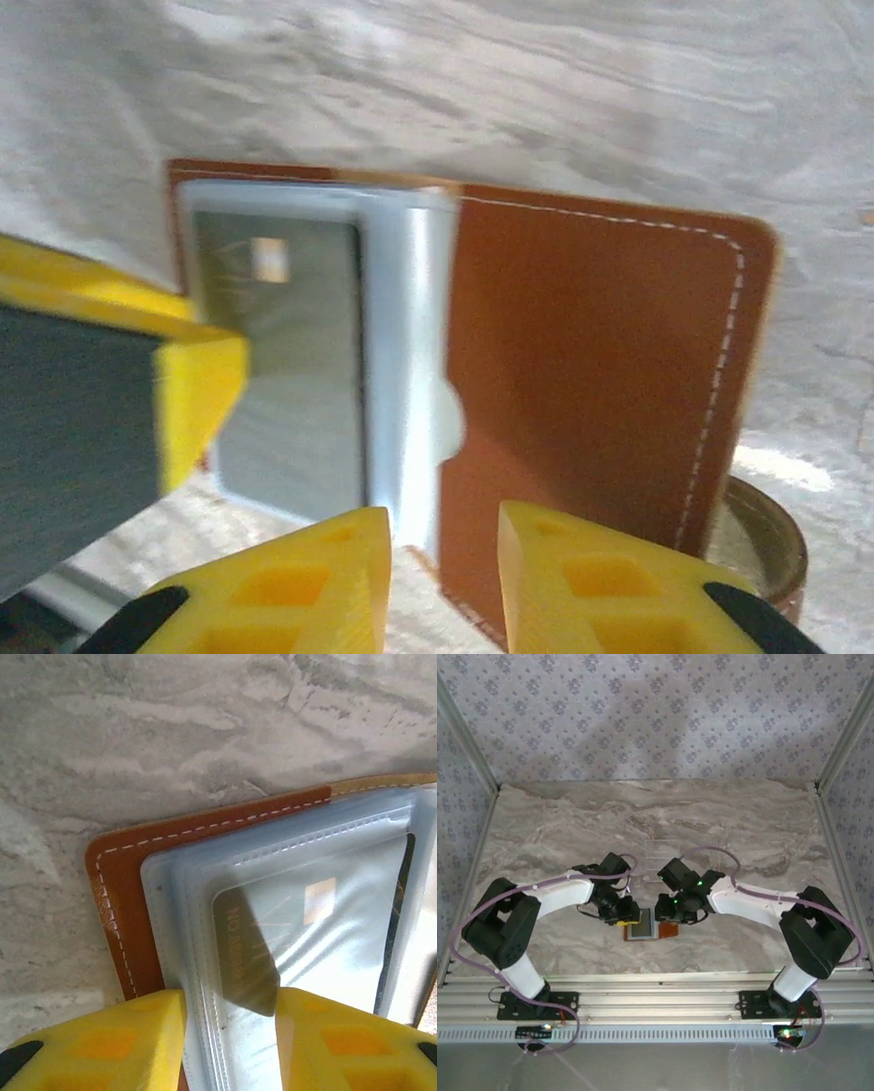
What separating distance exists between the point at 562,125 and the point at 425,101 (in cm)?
3.2

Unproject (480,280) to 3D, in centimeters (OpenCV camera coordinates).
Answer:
(0.9, -1.0, 11.6)

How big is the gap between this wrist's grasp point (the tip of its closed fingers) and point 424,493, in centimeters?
4.3

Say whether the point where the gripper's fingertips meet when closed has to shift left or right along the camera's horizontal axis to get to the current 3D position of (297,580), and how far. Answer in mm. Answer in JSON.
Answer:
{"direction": "left", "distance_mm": 20}

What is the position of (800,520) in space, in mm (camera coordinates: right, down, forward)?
(77, 42, 113)

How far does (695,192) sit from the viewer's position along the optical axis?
0.340 feet

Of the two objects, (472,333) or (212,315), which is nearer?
(472,333)

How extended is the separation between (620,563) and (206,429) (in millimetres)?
97

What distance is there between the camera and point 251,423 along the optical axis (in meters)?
0.151

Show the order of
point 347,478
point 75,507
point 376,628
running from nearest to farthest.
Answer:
point 376,628
point 75,507
point 347,478

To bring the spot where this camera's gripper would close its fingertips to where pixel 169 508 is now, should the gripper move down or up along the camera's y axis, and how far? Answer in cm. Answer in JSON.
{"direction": "down", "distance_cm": 3.6}

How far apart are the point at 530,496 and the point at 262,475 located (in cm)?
8.1

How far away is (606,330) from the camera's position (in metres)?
0.101

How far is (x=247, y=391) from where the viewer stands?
0.485 ft

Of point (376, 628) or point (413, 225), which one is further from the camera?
point (413, 225)

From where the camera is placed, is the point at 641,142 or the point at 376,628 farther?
the point at 641,142

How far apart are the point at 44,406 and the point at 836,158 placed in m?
0.147

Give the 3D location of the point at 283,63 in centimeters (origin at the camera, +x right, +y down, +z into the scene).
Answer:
(-3.8, -6.6, 13.2)

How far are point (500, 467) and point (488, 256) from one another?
4.8 cm

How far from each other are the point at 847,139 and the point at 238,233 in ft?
0.424

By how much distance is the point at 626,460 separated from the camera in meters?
0.104

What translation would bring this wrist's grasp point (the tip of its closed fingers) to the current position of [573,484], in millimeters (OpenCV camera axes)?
(27, -3, 18)

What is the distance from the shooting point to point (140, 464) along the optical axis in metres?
0.110

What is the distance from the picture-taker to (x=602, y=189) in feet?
0.363

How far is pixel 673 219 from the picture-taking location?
91 mm

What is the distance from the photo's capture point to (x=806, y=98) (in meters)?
0.093

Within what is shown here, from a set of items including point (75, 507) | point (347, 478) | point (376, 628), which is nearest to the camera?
point (376, 628)
